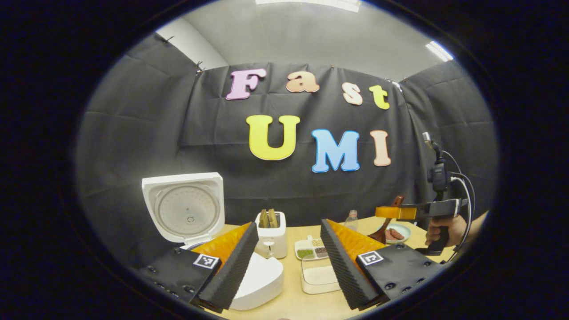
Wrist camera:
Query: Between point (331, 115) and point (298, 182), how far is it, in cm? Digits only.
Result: 58.4
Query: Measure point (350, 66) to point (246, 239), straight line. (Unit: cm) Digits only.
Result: 291.9
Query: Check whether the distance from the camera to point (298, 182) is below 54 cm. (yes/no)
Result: No.
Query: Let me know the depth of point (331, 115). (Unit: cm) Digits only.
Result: 93.0
